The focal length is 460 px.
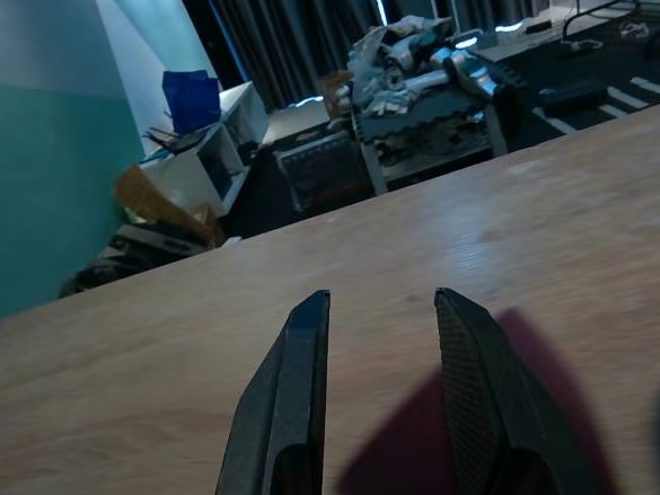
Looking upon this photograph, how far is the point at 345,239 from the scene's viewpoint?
339 millimetres

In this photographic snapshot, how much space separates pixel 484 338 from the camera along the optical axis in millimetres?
82

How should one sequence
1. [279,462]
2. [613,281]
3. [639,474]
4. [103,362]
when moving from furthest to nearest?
[103,362]
[613,281]
[639,474]
[279,462]

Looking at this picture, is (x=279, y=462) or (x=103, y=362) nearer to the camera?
(x=279, y=462)

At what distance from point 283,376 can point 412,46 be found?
1.81 m

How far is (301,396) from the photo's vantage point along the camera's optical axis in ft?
0.23

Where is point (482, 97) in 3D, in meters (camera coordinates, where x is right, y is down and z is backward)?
(0.463, -0.456, -1.372)

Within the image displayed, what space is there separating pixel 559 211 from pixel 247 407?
0.26 m

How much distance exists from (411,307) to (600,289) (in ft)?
0.30

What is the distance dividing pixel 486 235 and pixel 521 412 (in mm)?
226

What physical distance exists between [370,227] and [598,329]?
0.589 ft

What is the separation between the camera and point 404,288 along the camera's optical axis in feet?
0.88

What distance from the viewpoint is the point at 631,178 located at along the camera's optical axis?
27.4 cm

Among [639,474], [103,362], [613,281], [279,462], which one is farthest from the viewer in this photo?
[103,362]

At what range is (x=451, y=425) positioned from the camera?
0.09m

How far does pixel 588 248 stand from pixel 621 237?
0.058 ft

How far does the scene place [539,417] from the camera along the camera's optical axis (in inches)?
2.68

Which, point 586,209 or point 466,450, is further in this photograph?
point 586,209

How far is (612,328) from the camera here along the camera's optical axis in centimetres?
18.9

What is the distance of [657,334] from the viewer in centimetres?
17.8

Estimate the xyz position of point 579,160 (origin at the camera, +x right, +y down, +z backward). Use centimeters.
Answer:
(17.3, -6.0, -31.2)

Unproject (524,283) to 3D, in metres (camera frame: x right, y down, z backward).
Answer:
(0.100, 0.019, -0.233)
